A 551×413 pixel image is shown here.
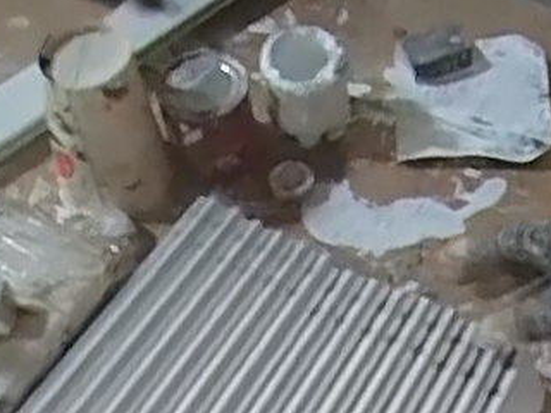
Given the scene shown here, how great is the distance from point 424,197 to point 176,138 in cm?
18.6

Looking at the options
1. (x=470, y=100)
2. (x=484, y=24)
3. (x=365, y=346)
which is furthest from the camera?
(x=484, y=24)

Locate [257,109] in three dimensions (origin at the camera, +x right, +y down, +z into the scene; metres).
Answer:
(-0.014, -0.076, 0.775)

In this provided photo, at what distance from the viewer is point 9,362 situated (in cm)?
58.5

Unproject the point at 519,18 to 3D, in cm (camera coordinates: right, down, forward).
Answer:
(22.1, -17.1, 89.4)

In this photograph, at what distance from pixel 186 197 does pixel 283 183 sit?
71mm

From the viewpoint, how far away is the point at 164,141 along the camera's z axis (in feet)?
2.322

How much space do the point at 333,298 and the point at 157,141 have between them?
180 mm

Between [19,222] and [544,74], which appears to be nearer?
[19,222]

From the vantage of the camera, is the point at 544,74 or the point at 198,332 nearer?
the point at 198,332

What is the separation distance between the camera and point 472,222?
0.712 metres

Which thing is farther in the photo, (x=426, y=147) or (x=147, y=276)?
(x=426, y=147)

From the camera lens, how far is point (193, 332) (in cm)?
62.1

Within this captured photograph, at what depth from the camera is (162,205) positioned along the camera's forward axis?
73.1 cm

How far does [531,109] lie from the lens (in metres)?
0.769

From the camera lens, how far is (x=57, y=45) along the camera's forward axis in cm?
67.9

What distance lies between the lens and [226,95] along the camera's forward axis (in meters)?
0.709

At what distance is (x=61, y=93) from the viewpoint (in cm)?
64.7

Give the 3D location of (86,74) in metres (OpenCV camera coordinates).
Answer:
(-0.121, -0.085, 0.644)

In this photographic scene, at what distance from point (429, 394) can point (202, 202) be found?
0.659 ft

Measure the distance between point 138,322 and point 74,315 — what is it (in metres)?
0.039

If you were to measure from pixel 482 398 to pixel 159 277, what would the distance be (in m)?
0.216

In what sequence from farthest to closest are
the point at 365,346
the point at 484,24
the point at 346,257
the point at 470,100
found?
the point at 484,24 → the point at 470,100 → the point at 346,257 → the point at 365,346
